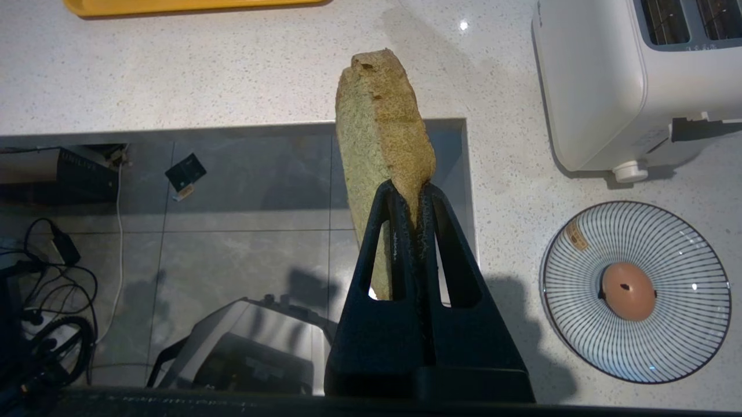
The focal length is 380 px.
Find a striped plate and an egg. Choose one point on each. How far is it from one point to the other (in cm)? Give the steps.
Striped plate: at (684, 324), depth ≈ 38.0 cm
Egg: at (628, 290), depth ≈ 35.9 cm
Difference in the image plane ≈ 8.4 cm
Depth difference = 38.0 − 35.9 = 2.1 cm
Distance = √(difference in the image plane² + depth difference²) = √(8.4² + 2.1²) = 8.7 cm
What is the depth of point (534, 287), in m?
0.411
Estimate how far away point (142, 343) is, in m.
1.233
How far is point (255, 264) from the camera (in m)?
1.270
